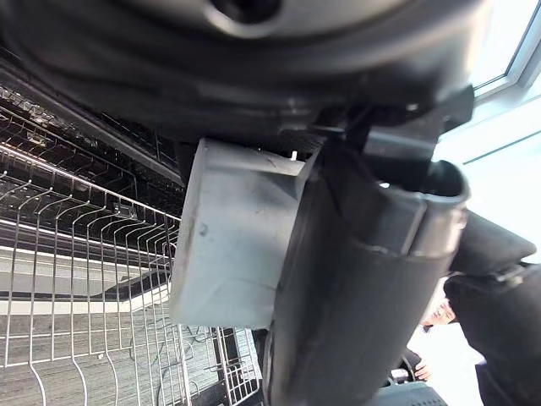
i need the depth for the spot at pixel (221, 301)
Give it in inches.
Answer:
The spot at pixel (221, 301) appears at a camera distance of 3 in.
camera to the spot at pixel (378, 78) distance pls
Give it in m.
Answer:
In this image, the depth of the spot at pixel (378, 78) is roughly 0.05 m.
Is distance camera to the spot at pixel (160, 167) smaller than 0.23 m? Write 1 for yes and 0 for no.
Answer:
0
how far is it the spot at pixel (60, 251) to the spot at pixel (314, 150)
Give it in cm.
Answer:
A straight line from the spot at pixel (60, 251) to the spot at pixel (314, 150) would be 52 cm long.
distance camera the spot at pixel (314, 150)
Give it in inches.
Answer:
The z-distance from the camera to the spot at pixel (314, 150) is 3 in.
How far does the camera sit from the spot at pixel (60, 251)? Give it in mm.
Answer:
The estimated depth of the spot at pixel (60, 251) from the camera is 424 mm.
